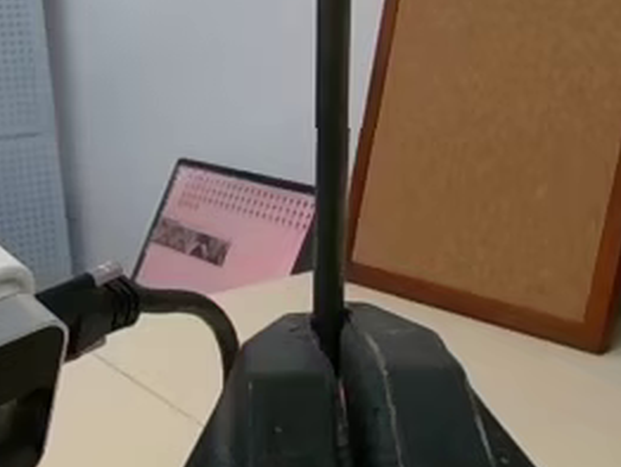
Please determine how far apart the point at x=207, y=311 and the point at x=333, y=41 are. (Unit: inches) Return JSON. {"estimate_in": 6.5}
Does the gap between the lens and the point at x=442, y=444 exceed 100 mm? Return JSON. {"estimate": false}
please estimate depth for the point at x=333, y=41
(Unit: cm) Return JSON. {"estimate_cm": 10.6}
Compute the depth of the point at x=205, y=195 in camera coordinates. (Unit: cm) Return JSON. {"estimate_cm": 141.7}
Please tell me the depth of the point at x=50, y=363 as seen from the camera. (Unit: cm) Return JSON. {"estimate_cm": 18.5}
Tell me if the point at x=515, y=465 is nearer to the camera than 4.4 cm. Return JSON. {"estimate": false}
